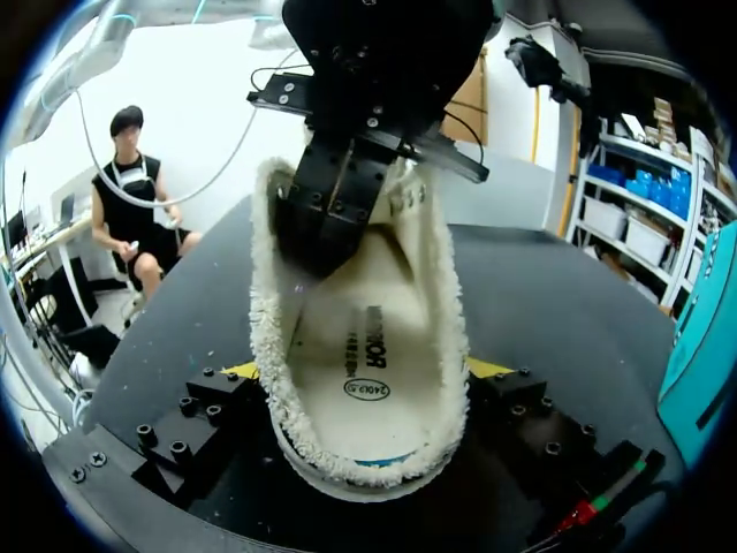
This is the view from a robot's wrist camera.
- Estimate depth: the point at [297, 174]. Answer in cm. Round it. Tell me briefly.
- The point at [297, 174] appears at a camera distance of 11 cm.
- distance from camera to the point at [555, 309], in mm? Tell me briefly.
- Relative to the camera, the point at [555, 309] sits at a depth of 181 mm.
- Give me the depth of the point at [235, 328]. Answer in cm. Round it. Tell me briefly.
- In camera coordinates, the point at [235, 328] has a depth of 15 cm.
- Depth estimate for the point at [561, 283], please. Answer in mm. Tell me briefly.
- From where the picture was taken, the point at [561, 283] is about 226 mm away.
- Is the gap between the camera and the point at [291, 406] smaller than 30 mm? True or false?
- False.
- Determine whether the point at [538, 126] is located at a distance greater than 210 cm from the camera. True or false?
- False.
